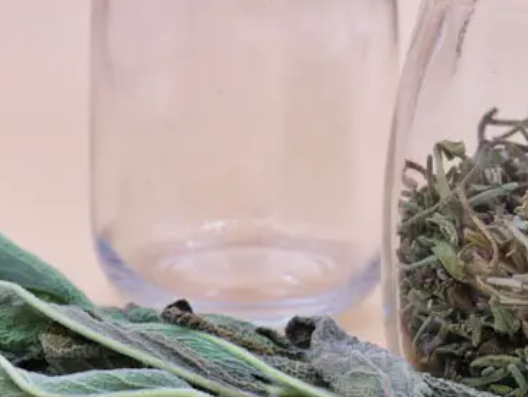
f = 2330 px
Question: Give me the depth of the jar base near (243, 277).
Answer: 446 mm

Question: length the jar base near (243, 277) please
Answer: 52 mm

